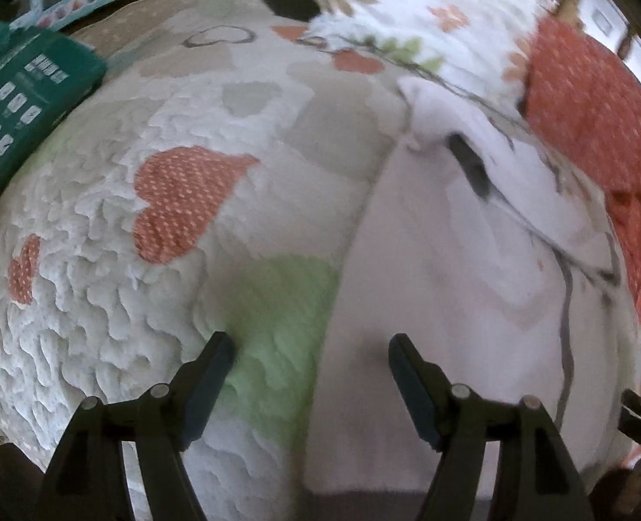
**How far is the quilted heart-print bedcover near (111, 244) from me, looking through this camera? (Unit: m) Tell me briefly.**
Depth: 0.119 m.

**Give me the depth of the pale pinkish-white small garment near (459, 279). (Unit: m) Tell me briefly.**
The depth is 0.168 m.

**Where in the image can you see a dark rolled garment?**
The camera can't see the dark rolled garment from here.

